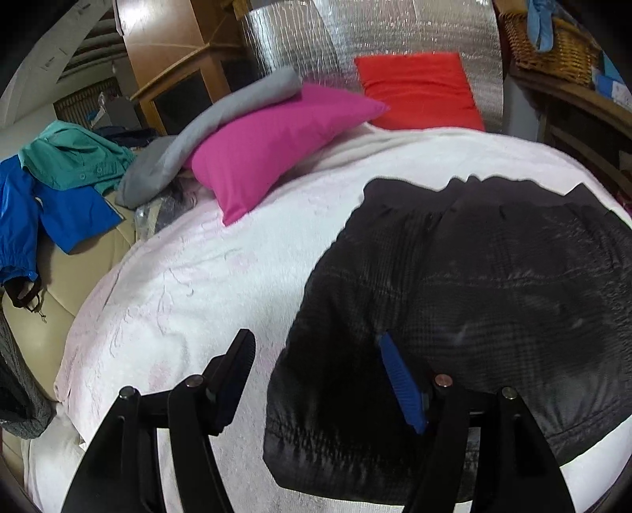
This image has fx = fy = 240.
Q1. From the camera, how far is the surface at 493,289? I need it in cm.
A1. About 12.5 centimetres

Q2. Quick one: depth of the surface at 351,171? I need it in cm.
A2. About 42.4 centimetres

Q3. Could you figure out which of the surface at 296,472 and the surface at 168,248 is farther away?
A3. The surface at 168,248

Q4. What depth would a depth sensor at the camera report for the surface at 156,201? I need it in cm.
A4. About 48.0 centimetres

Q5. How far off is the surface at 310,101 from whoever took this picture? I need it in cm.
A5. About 39.0 centimetres

